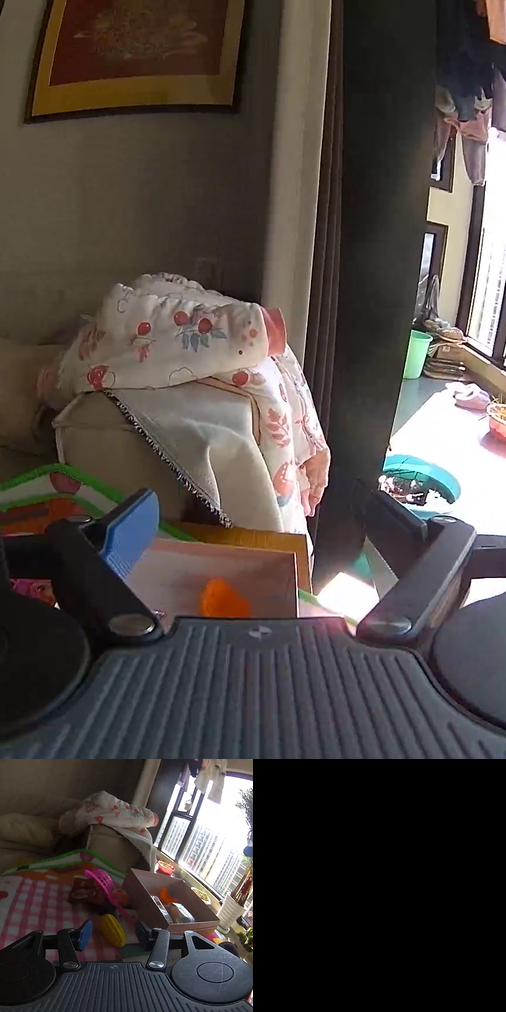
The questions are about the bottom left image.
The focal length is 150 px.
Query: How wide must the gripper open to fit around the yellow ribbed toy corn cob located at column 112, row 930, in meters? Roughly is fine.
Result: Approximately 0.03 m.
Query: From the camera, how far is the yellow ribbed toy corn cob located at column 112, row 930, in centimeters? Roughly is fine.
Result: About 23 cm.
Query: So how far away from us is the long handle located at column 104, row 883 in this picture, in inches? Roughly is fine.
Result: Roughly 11 in.
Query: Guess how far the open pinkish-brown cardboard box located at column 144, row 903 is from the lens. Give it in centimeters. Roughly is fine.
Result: Looks like 29 cm.
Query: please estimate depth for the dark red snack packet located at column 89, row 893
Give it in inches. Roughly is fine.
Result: The depth is 11 in.
